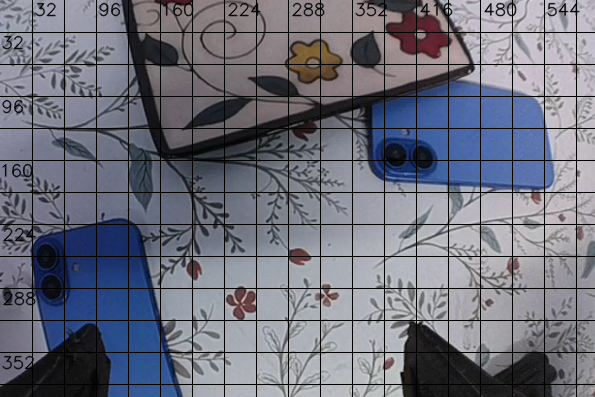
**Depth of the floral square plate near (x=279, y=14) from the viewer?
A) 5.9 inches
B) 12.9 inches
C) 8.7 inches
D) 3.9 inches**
C) 8.7 inches

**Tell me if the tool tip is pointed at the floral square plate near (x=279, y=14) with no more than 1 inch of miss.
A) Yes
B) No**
B) No

